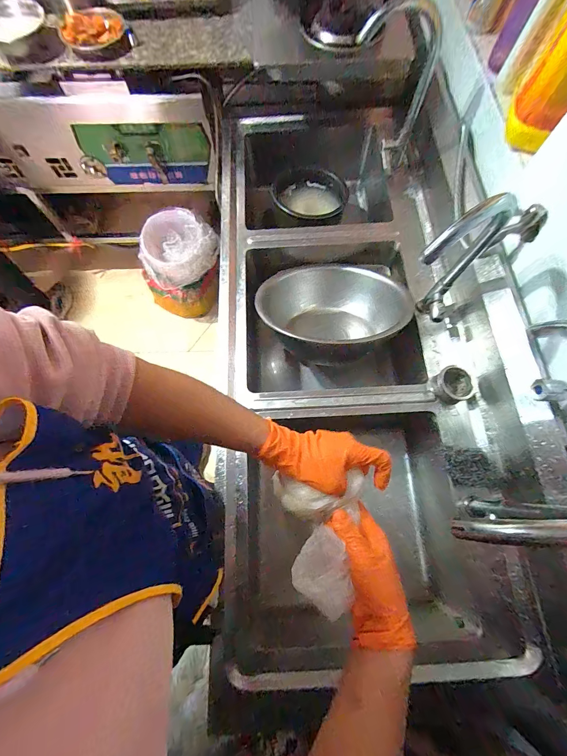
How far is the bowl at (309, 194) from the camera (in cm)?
97.5
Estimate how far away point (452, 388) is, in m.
0.635
